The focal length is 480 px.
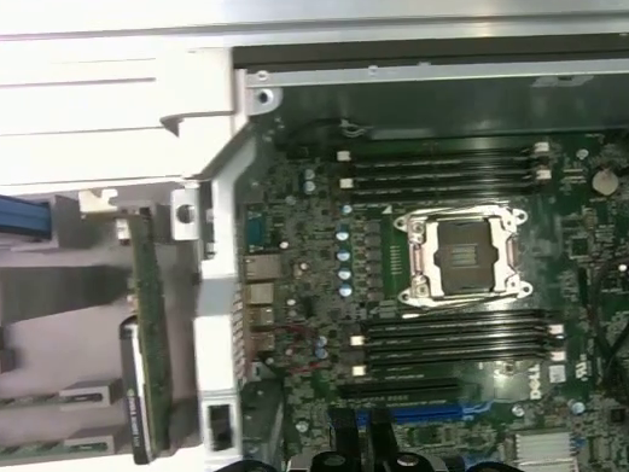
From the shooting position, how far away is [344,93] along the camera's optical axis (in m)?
0.236

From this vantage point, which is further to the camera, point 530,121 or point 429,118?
point 530,121

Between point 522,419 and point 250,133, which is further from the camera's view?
point 522,419

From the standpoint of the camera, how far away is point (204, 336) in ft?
0.686

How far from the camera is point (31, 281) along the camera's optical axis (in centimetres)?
26.8

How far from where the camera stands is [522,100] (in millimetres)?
283

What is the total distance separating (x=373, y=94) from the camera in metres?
0.241

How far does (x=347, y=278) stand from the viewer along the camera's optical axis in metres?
0.353

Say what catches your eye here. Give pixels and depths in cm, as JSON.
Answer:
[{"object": "thin green strip", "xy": [147, 327], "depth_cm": 30.6}]

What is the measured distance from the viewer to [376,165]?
0.357m

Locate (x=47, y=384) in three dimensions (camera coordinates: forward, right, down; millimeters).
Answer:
(369, -205, 114)

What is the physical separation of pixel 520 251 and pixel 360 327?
0.137 metres

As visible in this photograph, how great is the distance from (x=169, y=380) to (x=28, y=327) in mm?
126

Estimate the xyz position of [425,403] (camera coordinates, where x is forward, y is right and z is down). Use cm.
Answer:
(35.2, 8.4, 12.7)

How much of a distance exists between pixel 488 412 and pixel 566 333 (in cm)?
8.6

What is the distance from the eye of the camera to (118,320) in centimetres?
37.1

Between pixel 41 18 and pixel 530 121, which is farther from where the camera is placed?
pixel 41 18

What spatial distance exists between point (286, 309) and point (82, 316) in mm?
159
